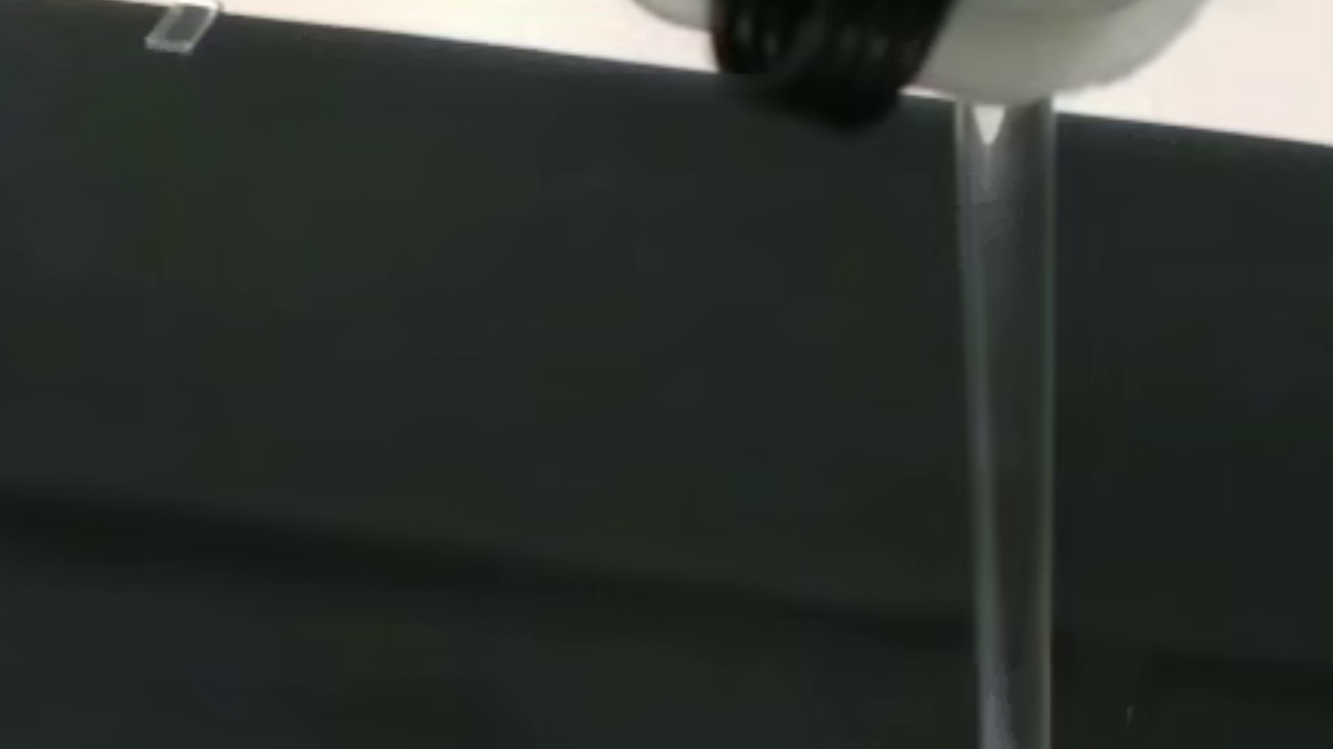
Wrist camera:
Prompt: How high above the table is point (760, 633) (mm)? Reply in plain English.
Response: Its height is 0 mm.

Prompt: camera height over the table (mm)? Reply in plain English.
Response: The camera is at 338 mm.

